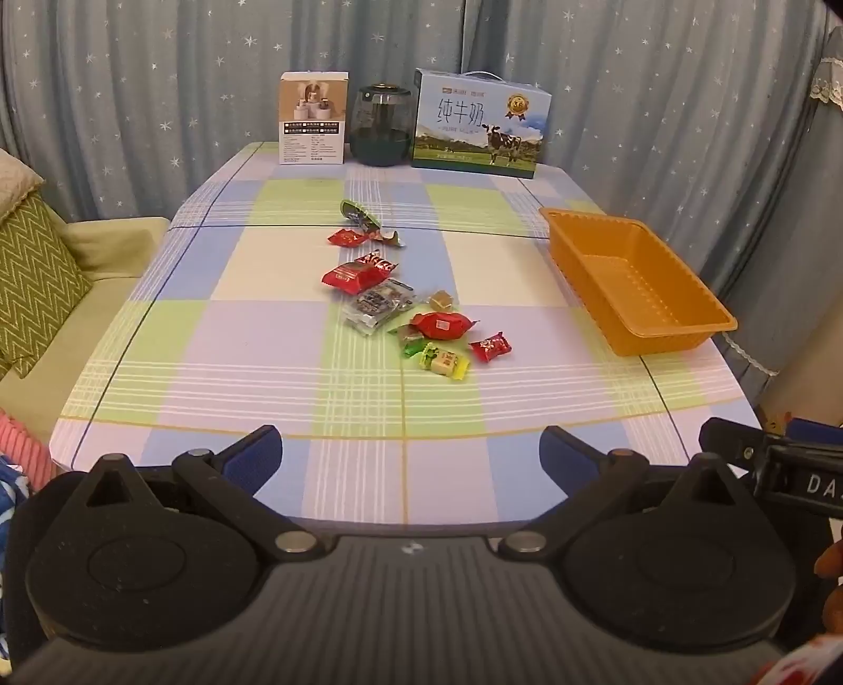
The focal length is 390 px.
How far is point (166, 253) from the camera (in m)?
0.48
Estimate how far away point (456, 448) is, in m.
0.32
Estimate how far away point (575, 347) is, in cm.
42.7
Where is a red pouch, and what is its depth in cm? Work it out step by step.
Position in the image: (437, 324)
Endpoints: (414, 325), (471, 327)
Span in the image = √((471 − 414)² + (327 − 325)²) = 57 px
Actual span ≈ 5.9 cm
Depth = focal length × actual span / span in the image = 390 × 5.9 / 57 = 40.4 cm
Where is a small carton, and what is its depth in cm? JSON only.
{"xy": [311, 98], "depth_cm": 64.7}
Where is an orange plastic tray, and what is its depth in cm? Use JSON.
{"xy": [648, 303], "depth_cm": 51.3}
